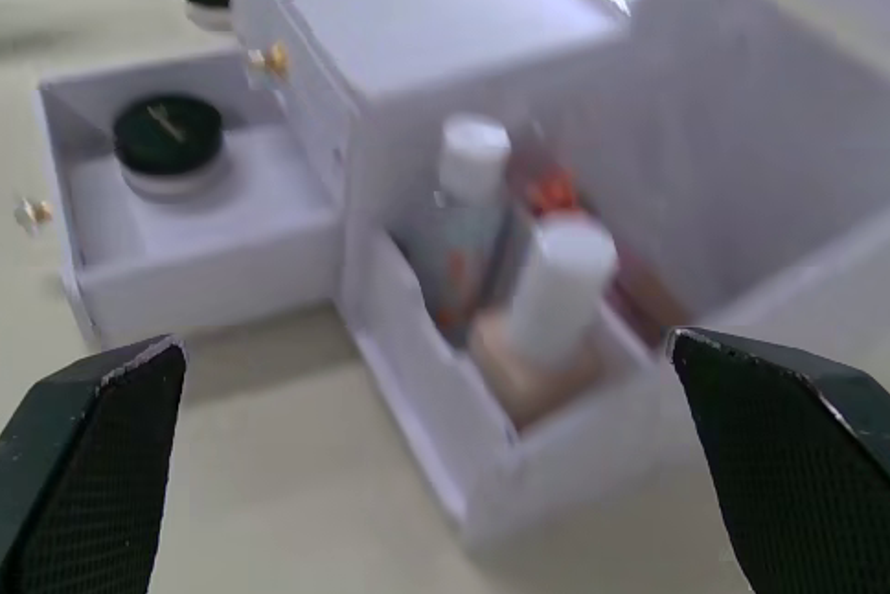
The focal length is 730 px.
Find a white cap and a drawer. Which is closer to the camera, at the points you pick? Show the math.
White cap: at (479, 148), depth ≈ 25.1 cm
Drawer: at (306, 92), depth ≈ 30.0 cm
Depths: 25.1 < 30.0
Closer: white cap
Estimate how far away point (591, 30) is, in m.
0.285
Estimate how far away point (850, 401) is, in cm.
7.0
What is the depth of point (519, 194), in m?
0.294
